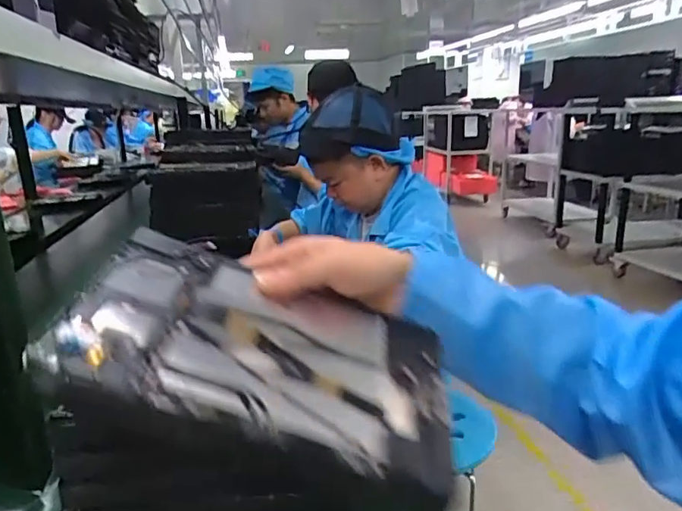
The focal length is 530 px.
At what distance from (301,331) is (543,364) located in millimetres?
207

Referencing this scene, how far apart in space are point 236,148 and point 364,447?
1.20 m

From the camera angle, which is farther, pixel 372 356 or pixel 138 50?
pixel 138 50

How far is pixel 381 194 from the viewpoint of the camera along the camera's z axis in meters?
0.99

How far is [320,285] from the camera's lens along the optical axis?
394mm

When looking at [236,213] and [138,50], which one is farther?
[138,50]

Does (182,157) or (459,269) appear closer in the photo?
(459,269)

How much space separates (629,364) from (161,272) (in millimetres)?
342

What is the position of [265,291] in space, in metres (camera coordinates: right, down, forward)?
(-0.055, 0.026, 0.377)

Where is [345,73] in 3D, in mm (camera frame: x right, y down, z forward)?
(14, -610, 1777)

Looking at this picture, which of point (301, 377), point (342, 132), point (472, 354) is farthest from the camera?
point (342, 132)

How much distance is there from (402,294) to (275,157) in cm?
56.8

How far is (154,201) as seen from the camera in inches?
49.88

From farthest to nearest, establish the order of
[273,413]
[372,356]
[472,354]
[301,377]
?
[472,354], [372,356], [301,377], [273,413]

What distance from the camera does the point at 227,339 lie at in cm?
32.9

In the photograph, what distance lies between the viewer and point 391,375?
1.152 ft

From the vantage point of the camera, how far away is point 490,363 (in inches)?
17.13

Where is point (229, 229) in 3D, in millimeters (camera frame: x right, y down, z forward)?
(-296, -68, 1379)

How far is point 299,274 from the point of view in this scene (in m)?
0.39

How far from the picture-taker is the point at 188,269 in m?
0.37

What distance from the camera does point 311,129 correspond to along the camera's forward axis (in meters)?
0.94

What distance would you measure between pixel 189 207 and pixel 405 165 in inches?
23.23

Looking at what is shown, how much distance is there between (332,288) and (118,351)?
16.4 cm
